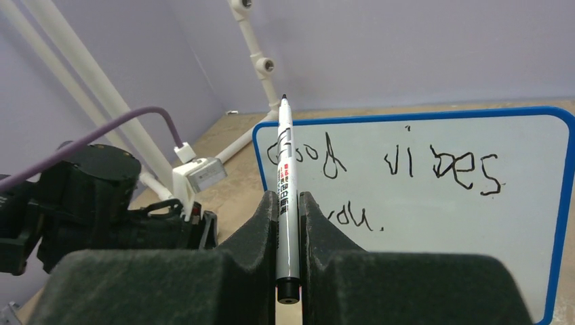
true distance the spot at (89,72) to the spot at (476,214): 0.448 meters
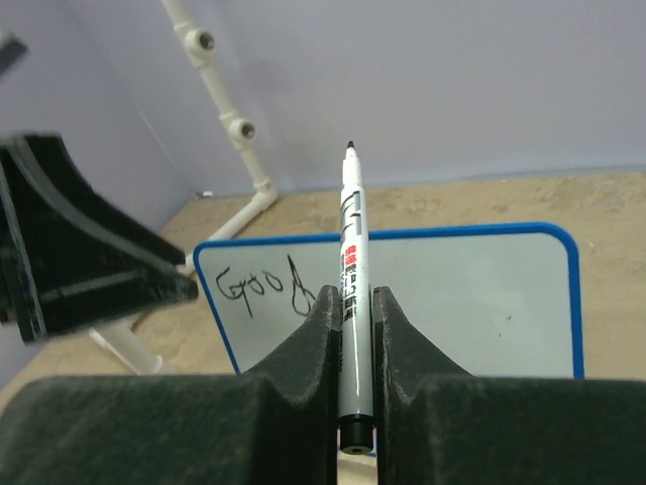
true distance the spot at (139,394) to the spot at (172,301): 0.237 meters
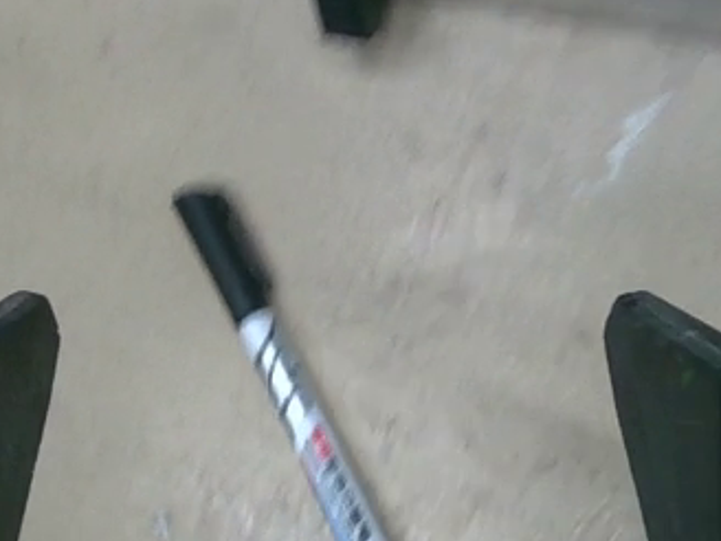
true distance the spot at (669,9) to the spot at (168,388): 0.165 meters
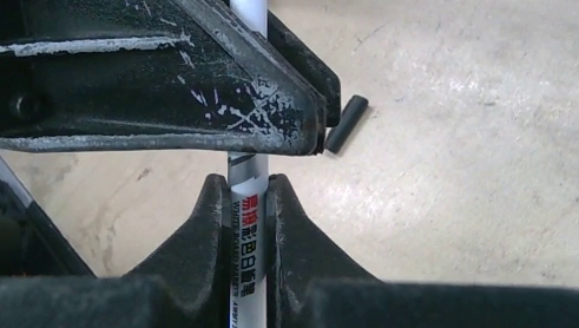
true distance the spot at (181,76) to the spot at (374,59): 0.267 meters
